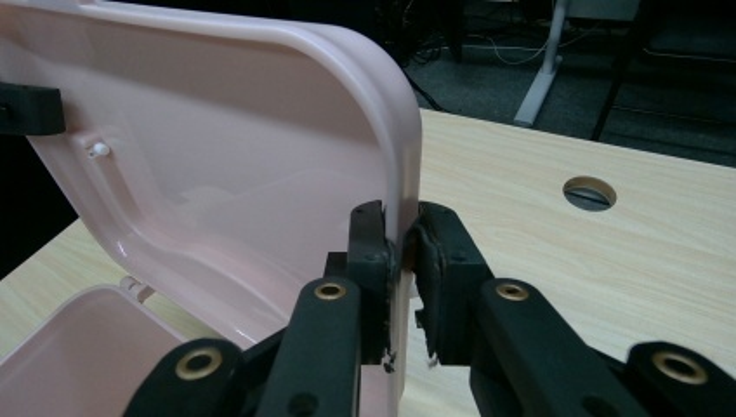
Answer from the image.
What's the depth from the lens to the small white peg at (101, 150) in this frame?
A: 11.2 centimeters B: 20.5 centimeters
B
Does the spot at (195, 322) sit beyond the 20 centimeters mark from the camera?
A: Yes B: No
A
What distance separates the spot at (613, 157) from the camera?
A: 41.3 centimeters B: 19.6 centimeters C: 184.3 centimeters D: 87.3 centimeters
A
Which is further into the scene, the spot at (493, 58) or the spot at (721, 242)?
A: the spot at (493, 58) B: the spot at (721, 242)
A
